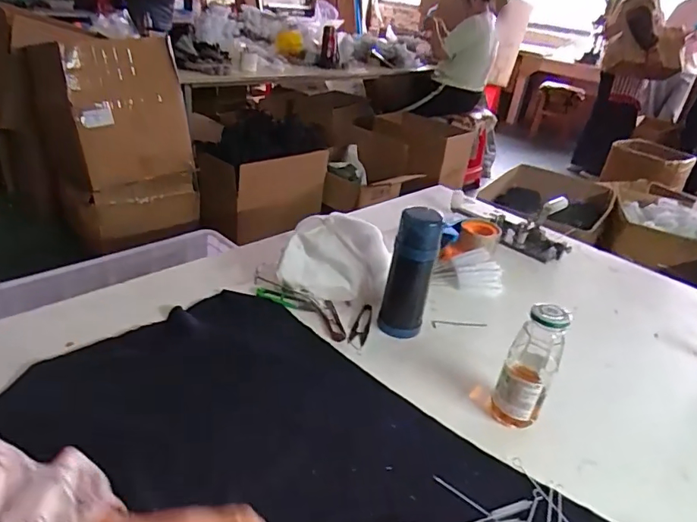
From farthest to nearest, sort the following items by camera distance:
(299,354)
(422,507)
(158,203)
(158,203) → (299,354) → (422,507)

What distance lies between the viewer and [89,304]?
73.0cm

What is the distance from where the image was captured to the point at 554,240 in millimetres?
1119

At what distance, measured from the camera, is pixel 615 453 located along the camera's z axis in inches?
24.28

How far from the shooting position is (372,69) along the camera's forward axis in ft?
8.87

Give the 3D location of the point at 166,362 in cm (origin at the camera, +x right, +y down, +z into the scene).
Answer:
(-23.7, 13.2, 64.5)

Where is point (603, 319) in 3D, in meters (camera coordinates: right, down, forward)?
(0.443, 0.102, 0.888)

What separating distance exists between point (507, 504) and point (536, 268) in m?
0.59

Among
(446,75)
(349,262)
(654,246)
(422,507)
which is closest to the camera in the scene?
(422,507)

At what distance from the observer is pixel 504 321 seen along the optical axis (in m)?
0.83

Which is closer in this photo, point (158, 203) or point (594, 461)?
point (594, 461)

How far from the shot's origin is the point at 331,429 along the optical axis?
590 mm

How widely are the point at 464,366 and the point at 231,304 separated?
0.37m

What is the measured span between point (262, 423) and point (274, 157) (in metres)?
1.60

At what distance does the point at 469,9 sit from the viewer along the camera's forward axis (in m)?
2.49

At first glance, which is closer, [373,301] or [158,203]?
[373,301]

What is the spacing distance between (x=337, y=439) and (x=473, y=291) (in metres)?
0.44

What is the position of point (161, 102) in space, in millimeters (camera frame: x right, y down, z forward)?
(-689, -584, 1820)

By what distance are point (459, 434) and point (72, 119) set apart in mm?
1710

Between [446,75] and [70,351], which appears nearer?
[70,351]

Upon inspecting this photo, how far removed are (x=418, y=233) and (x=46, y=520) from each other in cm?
53.0

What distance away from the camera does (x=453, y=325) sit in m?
0.83

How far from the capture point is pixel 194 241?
1365mm
